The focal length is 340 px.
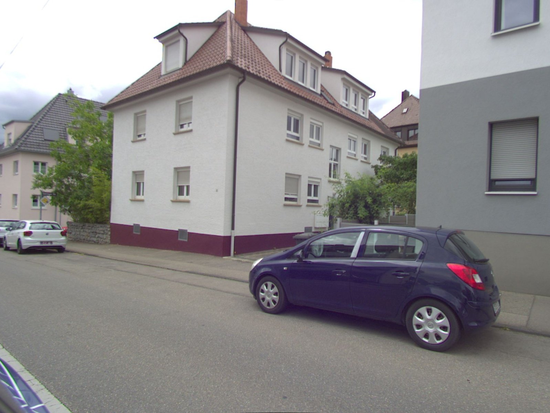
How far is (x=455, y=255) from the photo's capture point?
13.3ft

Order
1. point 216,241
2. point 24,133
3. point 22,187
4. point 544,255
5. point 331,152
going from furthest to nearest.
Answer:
point 24,133
point 22,187
point 331,152
point 216,241
point 544,255

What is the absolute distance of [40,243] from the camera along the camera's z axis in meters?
14.9

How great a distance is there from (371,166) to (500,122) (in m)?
15.0

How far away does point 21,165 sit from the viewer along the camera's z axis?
30.0 m

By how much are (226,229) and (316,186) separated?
6755 mm

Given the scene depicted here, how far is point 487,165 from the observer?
715 cm

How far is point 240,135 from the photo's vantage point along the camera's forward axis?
13397 mm

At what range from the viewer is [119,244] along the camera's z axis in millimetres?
18326

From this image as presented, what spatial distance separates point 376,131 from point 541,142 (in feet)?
50.4

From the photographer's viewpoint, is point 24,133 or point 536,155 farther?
point 24,133

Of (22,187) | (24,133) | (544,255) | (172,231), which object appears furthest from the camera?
(24,133)

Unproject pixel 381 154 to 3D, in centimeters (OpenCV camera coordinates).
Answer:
(739, -355, 2372)

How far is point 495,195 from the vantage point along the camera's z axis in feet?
23.1

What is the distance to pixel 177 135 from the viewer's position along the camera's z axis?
1492 centimetres

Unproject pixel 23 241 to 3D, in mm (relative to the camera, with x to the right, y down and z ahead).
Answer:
(-10548, 1443, 14608)

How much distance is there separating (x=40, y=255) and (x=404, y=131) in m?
28.5

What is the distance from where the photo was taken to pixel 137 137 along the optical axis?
17.7 metres

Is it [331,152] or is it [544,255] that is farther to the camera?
[331,152]

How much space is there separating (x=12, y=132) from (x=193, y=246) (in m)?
29.6

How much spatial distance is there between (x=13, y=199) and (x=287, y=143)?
95.8ft

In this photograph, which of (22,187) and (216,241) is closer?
(216,241)

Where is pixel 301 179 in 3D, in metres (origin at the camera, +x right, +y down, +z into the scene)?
(1.31, -1.27, 16.51)
